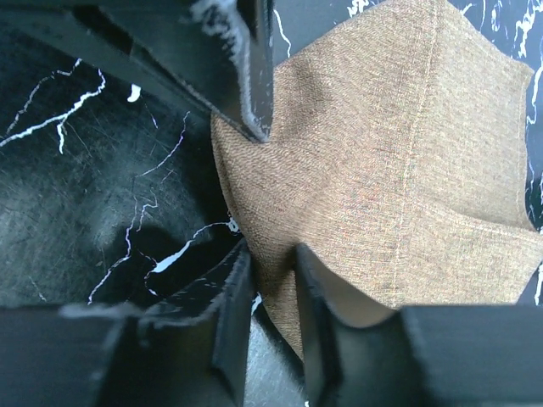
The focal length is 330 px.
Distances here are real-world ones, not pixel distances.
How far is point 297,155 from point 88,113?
83mm

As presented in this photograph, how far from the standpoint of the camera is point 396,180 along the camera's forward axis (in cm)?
19.9

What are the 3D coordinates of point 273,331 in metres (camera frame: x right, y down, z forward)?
(-0.001, 0.060, 0.158)

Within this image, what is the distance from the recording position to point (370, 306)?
0.256ft

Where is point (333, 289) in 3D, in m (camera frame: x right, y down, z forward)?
(0.016, 0.023, 0.091)

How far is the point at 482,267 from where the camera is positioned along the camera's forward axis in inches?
9.07

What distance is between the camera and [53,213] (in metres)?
0.115

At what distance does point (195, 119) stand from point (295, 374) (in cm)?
13.0

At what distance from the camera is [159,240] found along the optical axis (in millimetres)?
133

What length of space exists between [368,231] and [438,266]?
0.068 metres

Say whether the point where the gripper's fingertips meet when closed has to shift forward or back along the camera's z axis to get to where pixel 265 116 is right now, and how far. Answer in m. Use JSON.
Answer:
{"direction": "back", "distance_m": 0.043}

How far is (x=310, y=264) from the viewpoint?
0.113m

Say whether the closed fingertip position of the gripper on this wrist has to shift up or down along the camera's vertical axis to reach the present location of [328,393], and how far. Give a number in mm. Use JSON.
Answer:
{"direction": "down", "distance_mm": 19}

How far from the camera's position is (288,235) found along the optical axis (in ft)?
0.487

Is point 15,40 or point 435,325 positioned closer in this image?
point 435,325

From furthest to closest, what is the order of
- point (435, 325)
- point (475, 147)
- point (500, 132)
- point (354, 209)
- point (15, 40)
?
point (500, 132)
point (475, 147)
point (354, 209)
point (15, 40)
point (435, 325)

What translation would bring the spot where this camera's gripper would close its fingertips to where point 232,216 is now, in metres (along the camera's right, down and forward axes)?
(-0.018, -0.015, 0.001)

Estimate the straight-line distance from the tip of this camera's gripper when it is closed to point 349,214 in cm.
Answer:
5.3

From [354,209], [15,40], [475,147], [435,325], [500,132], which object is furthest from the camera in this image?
[500,132]

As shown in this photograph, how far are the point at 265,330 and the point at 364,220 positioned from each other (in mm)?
78

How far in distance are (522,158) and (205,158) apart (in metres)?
0.303

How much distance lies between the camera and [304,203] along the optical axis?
0.500ft

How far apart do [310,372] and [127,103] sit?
0.116 m

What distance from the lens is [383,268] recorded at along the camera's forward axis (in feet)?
0.630

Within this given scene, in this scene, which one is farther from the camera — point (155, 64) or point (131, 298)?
point (131, 298)

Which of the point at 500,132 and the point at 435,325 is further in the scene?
the point at 500,132

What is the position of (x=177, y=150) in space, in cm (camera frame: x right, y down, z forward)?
(-4.1, -2.4, 13.9)
